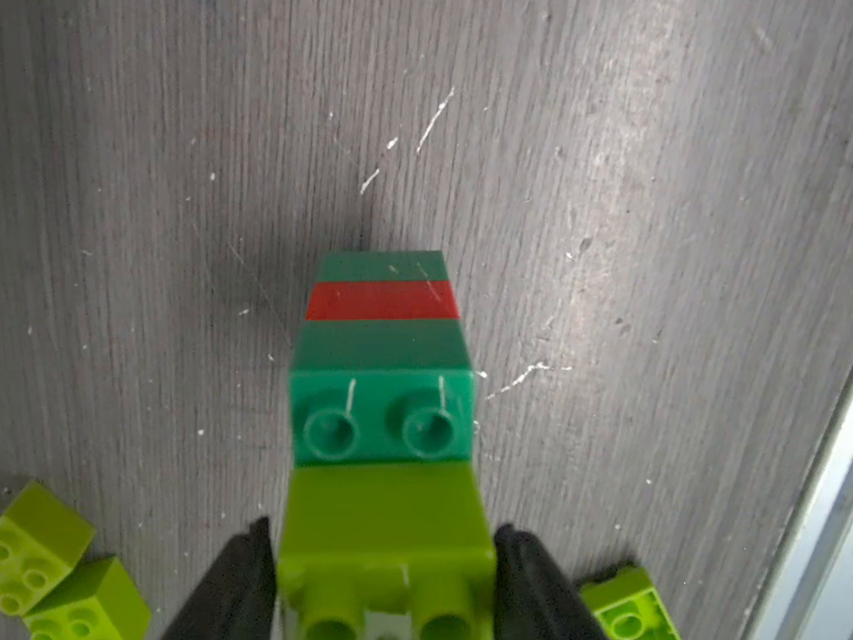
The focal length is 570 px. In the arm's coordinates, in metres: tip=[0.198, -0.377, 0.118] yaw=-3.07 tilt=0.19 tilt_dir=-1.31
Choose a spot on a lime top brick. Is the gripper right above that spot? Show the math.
Lime top brick: pixel (380, 602)
Where the gripper would land: (372, 569)
Error right in the picture ≈ 0.001 m
Error up in the picture ≈ 0.007 m (measured in the arm's xy plane; from this camera angle, the point appears below the landing spot)
Picture right, in the arm's axes = (cos(yaw), sin(yaw)) = (cos(-3.07), sin(-3.07)) = (-0.997, -0.072)
Picture up, in the arm's axes = (-sin(yaw), cos(yaw)) = (0.072, -0.997)
Move = error right · picture right + error up · picture up = 0.001 · (-0.997, -0.072) + 0.007 · (0.072, -0.997) = (0.000, -0.007) m
New position = tip + move = (0.198, -0.377) + (0.000, -0.007) = (0.198, -0.384) m
Distance to move = √(0.000² + (-0.007)²) = 0.007 m
Lined up (within 0.02 m)? 0.007 < 0.02, so yes
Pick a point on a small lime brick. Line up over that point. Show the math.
Small lime brick: pixel (628, 615)
Where the gripper would land: (372, 569)
Error right in the picture ≈ 0.095 m
Error up in the picture ≈ -0.114 m
Picture right, in the arm's axes = (cos(yaw), sin(yaw)) = (cos(-3.07), sin(-3.07)) = (-0.997, -0.072)
Picture up, in the arm's axes = (-sin(yaw), cos(yaw)) = (0.072, -0.997)
Move = error right · picture right + error up · picture up = 0.095 · (-0.997, -0.072) + (-0.114) · (0.072, -0.997) = (-0.103, 0.107) m
New position = tip + move = (0.198, -0.377) + (-0.103, 0.107) = (0.095, -0.270) m
Distance to move = √((-0.103)² + 0.107²) = 0.149 m
Lined up already (within 0.02 m)? 0.149 ≥ 0.02, so no
